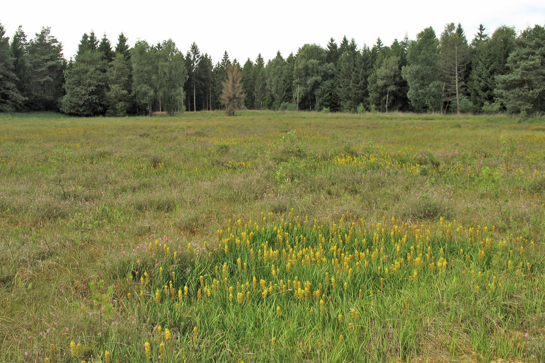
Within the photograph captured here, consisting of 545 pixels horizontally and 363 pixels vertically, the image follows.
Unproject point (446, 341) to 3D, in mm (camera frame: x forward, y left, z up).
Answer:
(2016, -1125, -1036)

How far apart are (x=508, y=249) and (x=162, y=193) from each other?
5.14 metres

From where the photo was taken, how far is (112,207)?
16.8 feet

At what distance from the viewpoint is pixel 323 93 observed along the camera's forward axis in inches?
2464

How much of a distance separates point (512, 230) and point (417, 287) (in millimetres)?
2140

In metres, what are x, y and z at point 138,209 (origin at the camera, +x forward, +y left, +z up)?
(5.16, 2.22, -0.46)

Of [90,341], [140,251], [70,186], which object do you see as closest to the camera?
[90,341]

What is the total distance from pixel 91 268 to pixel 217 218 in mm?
1873

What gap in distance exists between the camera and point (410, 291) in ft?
8.35

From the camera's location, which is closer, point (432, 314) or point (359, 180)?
point (432, 314)

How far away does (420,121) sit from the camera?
29141 millimetres

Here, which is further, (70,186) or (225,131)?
(225,131)

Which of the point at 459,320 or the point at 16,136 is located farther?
the point at 16,136

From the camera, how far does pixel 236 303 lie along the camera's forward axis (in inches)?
97.0

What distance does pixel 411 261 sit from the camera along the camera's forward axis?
3.04 metres

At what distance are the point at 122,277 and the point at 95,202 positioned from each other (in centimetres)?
301

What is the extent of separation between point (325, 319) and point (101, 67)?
58445 mm

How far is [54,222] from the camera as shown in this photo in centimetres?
453

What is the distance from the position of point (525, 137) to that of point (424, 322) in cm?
1647

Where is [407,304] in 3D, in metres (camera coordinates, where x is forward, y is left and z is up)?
(2.36, -1.02, -0.93)

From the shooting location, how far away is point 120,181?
22.3 ft

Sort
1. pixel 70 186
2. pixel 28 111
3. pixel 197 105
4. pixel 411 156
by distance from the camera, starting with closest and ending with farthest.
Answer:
1. pixel 70 186
2. pixel 411 156
3. pixel 28 111
4. pixel 197 105

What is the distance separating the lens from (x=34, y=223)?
4465mm
